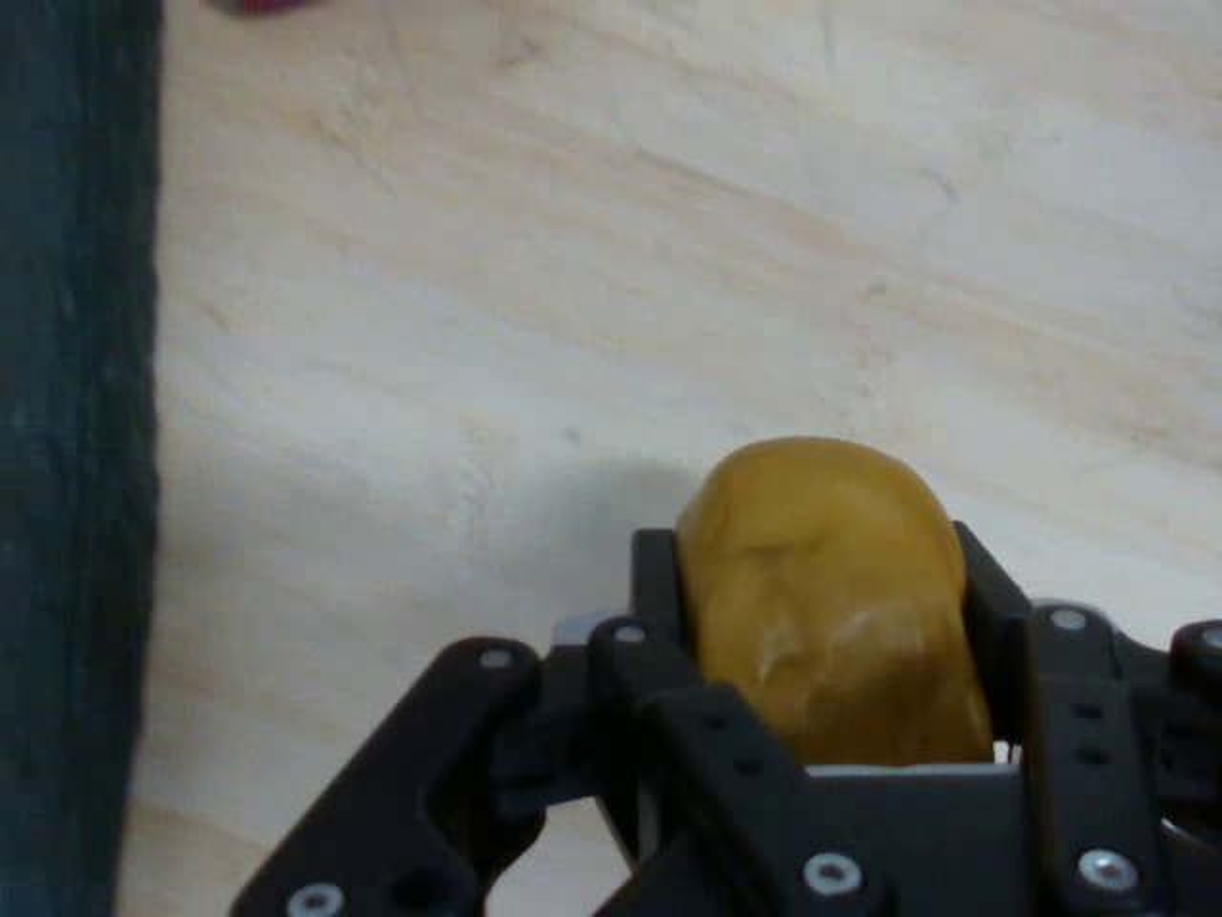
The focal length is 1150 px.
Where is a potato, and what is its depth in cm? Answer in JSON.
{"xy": [821, 558], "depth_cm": 16.6}
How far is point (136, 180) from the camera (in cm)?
23.9
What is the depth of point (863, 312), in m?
0.263
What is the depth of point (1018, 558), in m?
0.255
